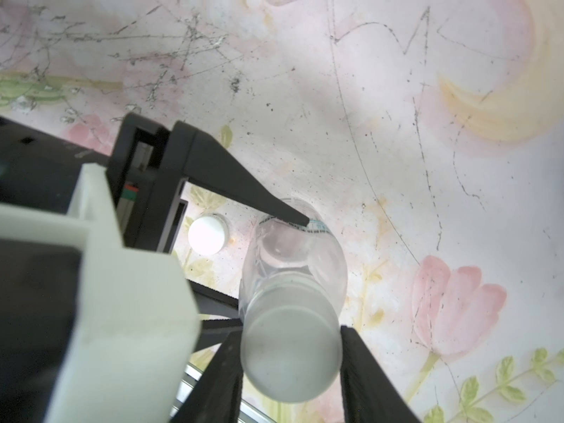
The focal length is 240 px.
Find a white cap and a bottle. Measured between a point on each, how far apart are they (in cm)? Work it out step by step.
White cap: at (208, 231), depth ≈ 24.8 cm
Bottle: at (295, 275), depth ≈ 10.4 cm
Gap in the image plane ≈ 8.7 cm
Depth gap = 24.8 - 10.4 = 14.4 cm
Straight-line distance = sqrt(gap in the image plane^2 + depth gap^2) = sqrt(8.7^2 + 14.4^2) = 16.8 cm
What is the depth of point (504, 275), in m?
0.258
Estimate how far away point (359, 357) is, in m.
0.074
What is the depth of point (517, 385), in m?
0.264
